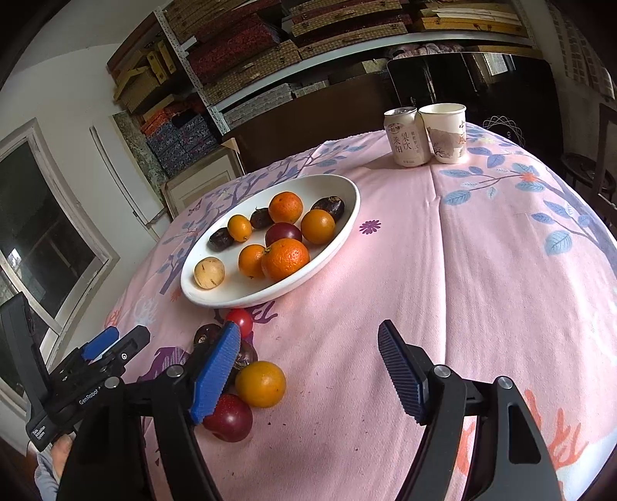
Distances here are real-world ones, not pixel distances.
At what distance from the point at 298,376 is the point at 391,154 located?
1.265 ft

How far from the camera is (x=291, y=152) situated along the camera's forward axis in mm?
1125

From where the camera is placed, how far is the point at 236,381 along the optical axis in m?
0.148

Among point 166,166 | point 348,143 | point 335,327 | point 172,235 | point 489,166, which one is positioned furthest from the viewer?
point 166,166

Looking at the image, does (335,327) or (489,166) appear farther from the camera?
(489,166)

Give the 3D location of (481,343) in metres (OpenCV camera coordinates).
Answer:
(0.115, 0.054, 0.121)

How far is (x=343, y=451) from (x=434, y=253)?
0.178 metres

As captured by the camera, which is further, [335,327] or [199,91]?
[199,91]

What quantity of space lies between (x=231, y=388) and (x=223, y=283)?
0.143m

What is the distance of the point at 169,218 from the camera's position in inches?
56.68

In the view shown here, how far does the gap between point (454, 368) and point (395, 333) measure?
0.070 meters

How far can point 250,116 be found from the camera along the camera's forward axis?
1076mm

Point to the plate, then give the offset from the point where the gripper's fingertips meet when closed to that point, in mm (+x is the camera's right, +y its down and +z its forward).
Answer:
(348, 227), offset (34, -69, 88)

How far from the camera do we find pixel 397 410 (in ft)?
0.393

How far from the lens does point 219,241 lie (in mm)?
335

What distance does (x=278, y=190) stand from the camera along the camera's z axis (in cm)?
38.6

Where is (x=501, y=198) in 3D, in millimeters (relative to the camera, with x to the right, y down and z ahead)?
(212, -71, 192)

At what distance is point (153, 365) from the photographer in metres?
0.237
